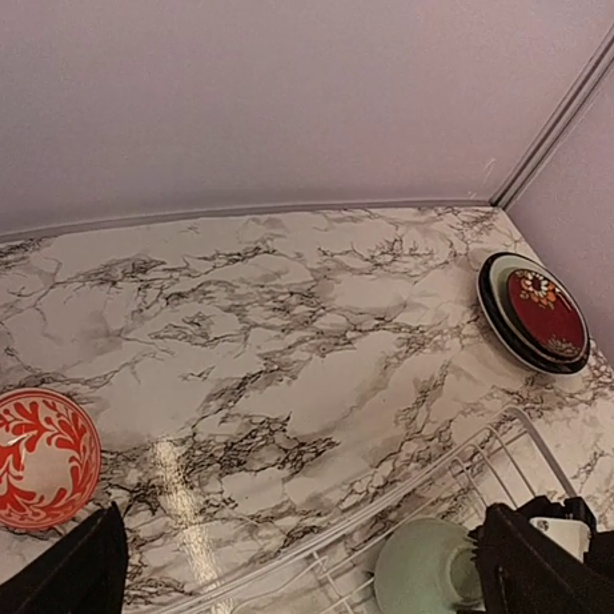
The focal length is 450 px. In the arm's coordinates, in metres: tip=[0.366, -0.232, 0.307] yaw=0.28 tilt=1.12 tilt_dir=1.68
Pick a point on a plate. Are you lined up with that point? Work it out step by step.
Plate: pixel (29, 444)
Going straight down, the gripper lands at: (189, 579)
Gap right in the image ≈ -0.150 m
Gap up in the image ≈ 0.092 m
Image right, in the arm's axes = (cos(yaw), sin(yaw)) = (cos(0.28), sin(0.28)) = (0.961, 0.276)
Image up, in the arm's axes = (-sin(yaw), cos(yaw)) = (-0.276, 0.961)
Move = gap right × image right + gap up × image up = -0.150 × (0.961, 0.276) + 0.092 × (-0.276, 0.961) = (-0.170, 0.047) m
Goal = tip + move = (0.366, -0.232) + (-0.170, 0.047) = (0.196, -0.185) m
Distance to move = √((-0.170)² + 0.047²) = 0.176 m
Lined up (within 0.02 m)? 0.176 ≥ 0.02, so no
